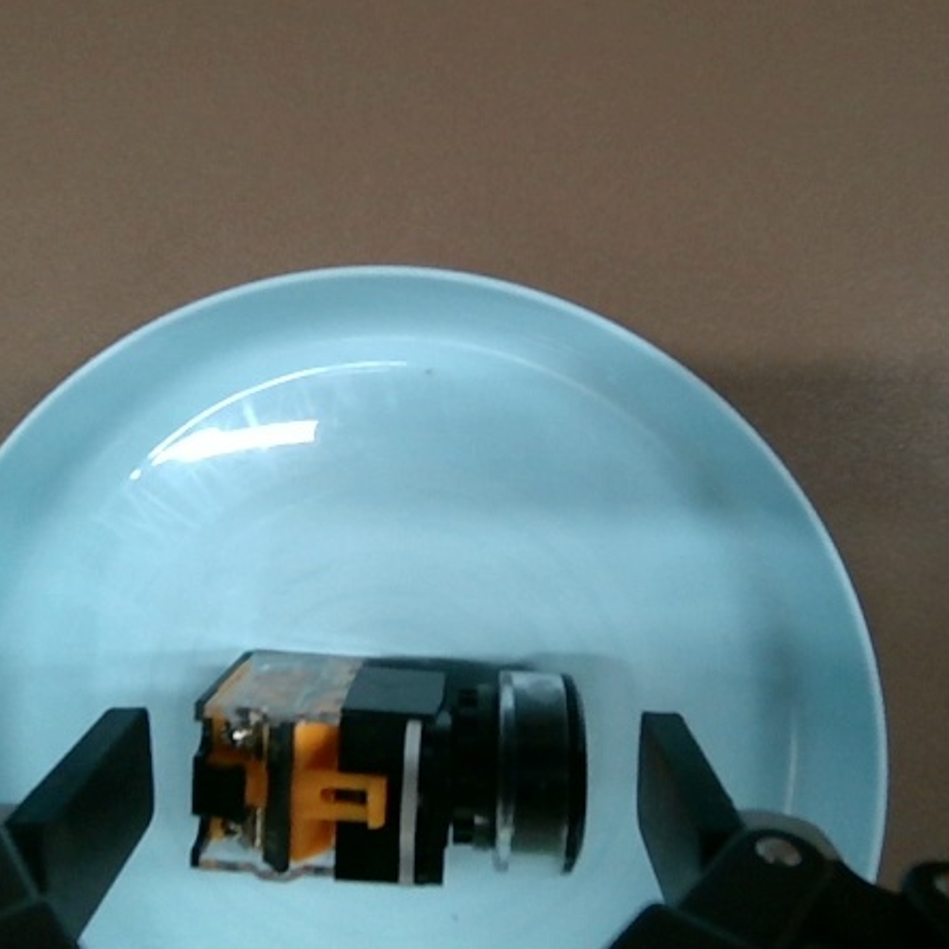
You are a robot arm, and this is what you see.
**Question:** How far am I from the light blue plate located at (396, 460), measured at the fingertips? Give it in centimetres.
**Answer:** 5.9 cm from the fingertips.

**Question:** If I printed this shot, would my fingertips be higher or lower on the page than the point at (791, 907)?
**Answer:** In the shot, the fingertips appear higher than the point at (791, 907).

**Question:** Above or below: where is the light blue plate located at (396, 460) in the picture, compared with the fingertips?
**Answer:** The light blue plate located at (396, 460) appears above the fingertips in the picture.

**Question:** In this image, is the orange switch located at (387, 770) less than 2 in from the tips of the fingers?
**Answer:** Yes

